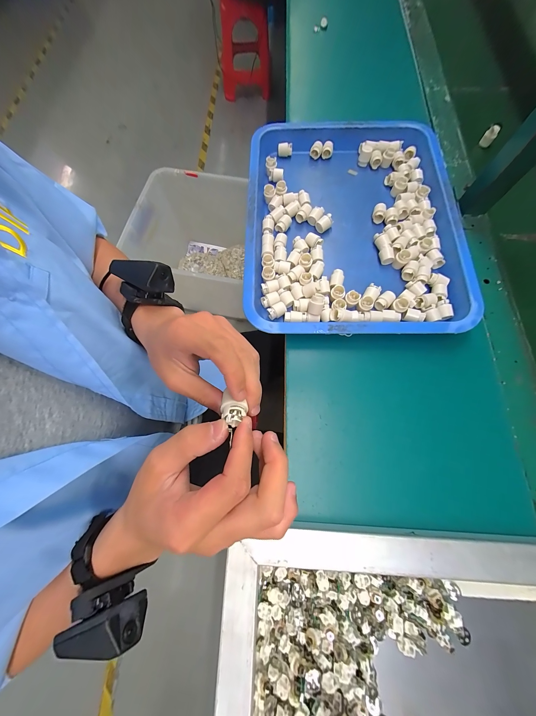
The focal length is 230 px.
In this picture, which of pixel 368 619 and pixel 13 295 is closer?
pixel 13 295

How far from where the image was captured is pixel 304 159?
48.6 cm

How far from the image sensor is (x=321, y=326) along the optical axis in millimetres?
329

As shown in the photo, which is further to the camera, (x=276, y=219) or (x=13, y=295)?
(x=276, y=219)

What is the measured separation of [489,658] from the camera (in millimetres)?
250

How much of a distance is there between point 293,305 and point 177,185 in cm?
115.8

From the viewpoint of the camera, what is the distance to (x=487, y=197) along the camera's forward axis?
15.17 inches

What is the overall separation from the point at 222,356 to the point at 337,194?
1.569ft

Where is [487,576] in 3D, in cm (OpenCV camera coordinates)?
(23.6, 23.5, 25.2)

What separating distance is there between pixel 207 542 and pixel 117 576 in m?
0.114

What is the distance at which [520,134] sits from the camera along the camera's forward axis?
319mm

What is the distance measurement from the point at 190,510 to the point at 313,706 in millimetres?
282

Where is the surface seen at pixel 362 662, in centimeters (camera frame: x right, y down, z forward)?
(9.7, 31.2, 24.1)

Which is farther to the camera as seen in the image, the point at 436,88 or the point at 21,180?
the point at 436,88

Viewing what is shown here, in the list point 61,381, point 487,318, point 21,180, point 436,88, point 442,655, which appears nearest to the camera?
point 61,381

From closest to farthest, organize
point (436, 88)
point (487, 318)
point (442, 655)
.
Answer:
1. point (442, 655)
2. point (487, 318)
3. point (436, 88)

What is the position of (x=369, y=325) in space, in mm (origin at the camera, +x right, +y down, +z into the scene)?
(142, -45, 327)

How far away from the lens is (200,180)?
1.080m

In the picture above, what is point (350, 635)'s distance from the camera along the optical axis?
0.801ft

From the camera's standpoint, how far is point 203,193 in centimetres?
113.0

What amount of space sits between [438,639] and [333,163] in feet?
2.395

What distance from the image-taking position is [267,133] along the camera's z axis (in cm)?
45.7

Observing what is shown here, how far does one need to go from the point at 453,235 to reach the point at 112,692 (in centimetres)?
161.0
